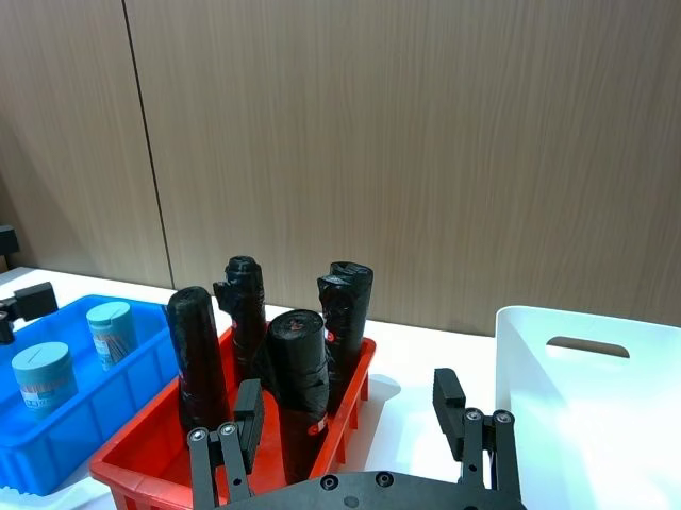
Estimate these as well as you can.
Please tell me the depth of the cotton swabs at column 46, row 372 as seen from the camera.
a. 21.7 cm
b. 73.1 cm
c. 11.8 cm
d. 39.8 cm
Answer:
d
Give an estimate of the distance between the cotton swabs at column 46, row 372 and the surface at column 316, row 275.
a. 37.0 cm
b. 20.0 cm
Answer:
a
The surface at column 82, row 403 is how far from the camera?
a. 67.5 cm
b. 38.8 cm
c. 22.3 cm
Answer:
b
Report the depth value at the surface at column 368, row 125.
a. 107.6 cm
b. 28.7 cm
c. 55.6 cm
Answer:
c
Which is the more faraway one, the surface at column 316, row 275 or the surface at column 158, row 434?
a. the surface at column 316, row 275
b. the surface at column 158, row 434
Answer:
a
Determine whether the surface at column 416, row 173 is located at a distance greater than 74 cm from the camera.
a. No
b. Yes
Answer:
a
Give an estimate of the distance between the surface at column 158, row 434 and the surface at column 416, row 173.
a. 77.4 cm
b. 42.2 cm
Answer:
b
